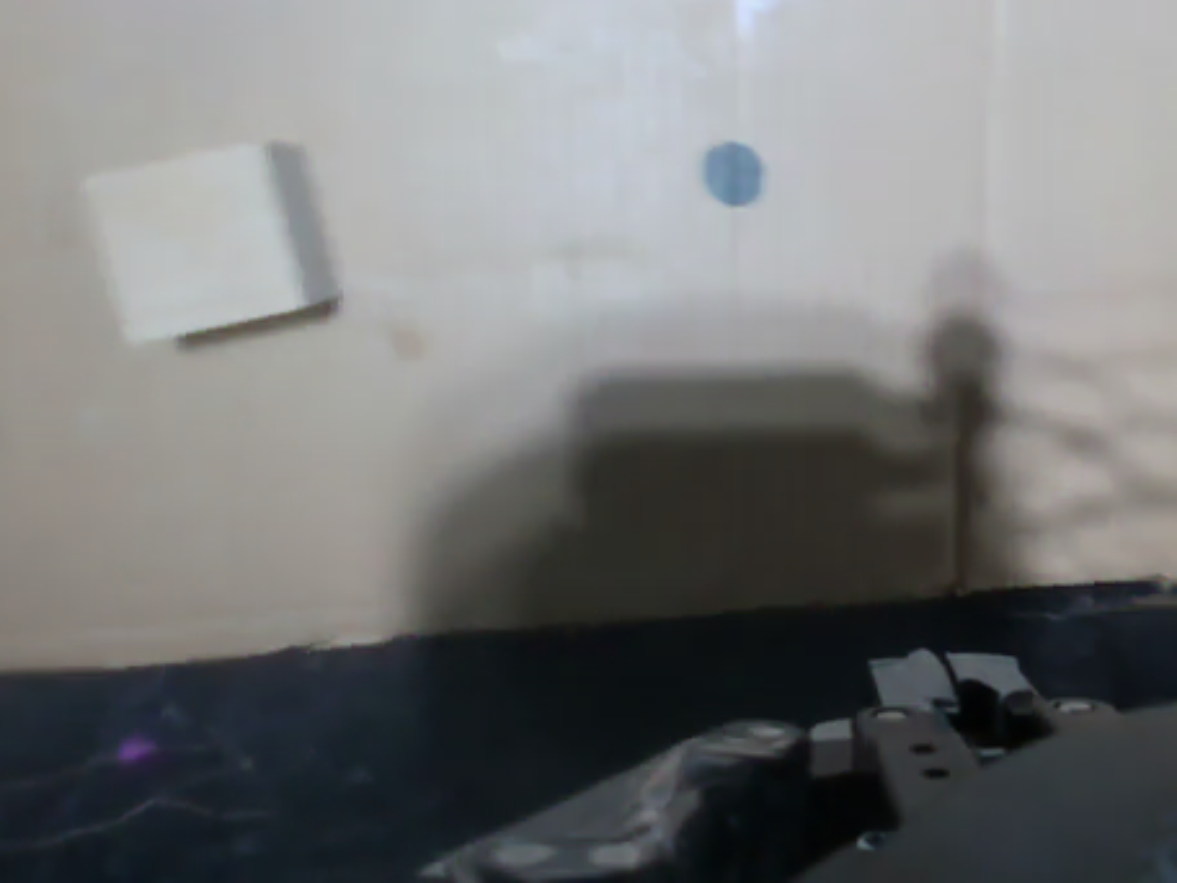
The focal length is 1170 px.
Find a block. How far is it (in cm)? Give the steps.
Pixel: (215, 254)
Endpoints: (191, 155), (230, 326)
Span in pixels = √((230 − 191)² + (326 − 155)²) = 175 px
Actual span ≈ 4.8 cm
Distance = focal length × actual span ÷ span in pixels = 1170 × 4.8 ÷ 175 = 32.1 cm
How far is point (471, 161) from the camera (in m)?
0.38
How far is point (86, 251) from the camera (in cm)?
37.7
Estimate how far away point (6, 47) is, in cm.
36.4
